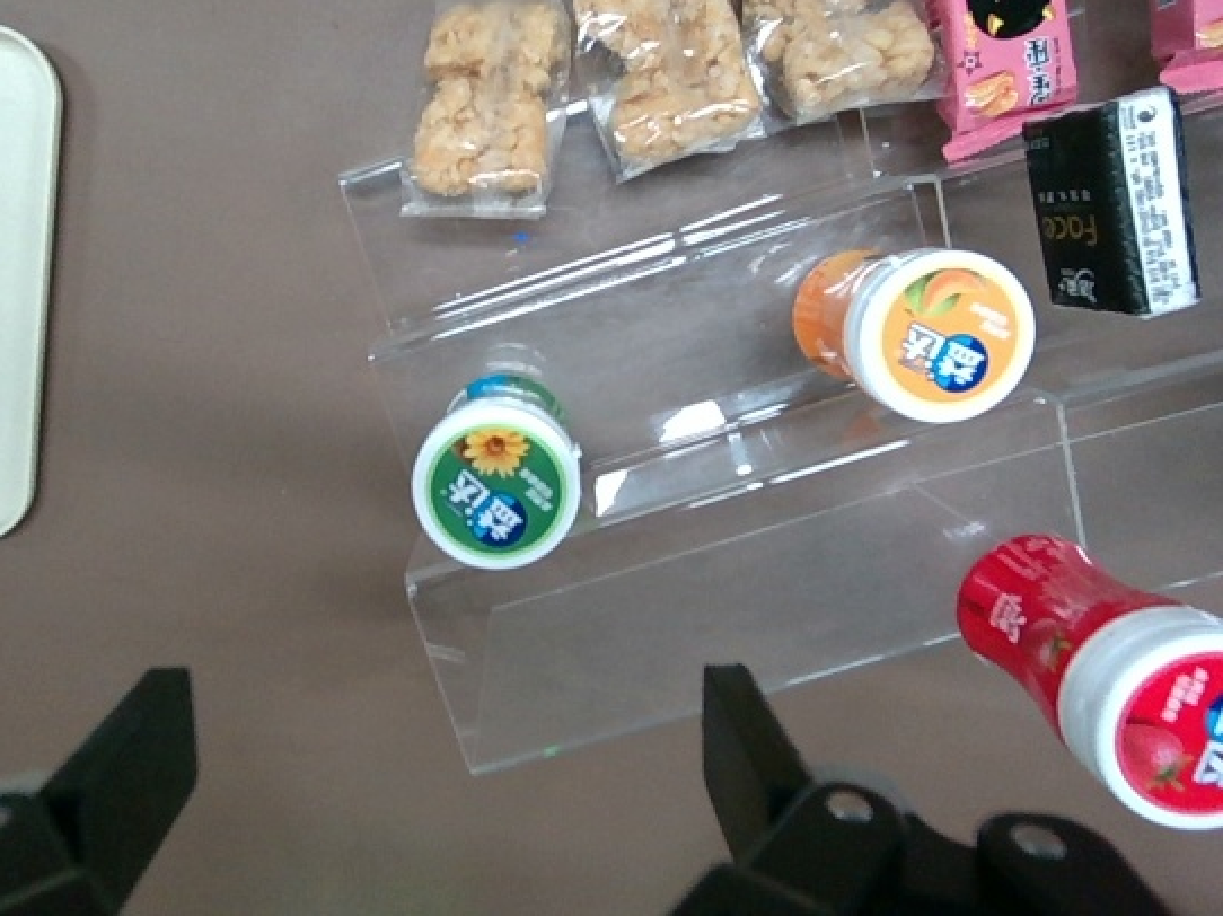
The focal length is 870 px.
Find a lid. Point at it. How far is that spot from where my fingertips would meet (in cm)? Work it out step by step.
Where the fingertips would meet: pixel (456, 674), depth ≈ 15.5 cm
Lid: pixel (497, 465), depth ≈ 28.1 cm
Ahead = object depth - fingertip depth = 28.1 - 15.5 = 12.6 cm
Right of the fingertips ≈ 0.5 cm
Down from the fingertips ≈ -2.4 cm
Straight-line distance = √(ahead² + right² + down²) = √(12.6² + 0.5² + (-2.4)²) = 12.8 cm
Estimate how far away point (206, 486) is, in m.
0.464
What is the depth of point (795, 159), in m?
0.425
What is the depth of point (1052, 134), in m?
0.313
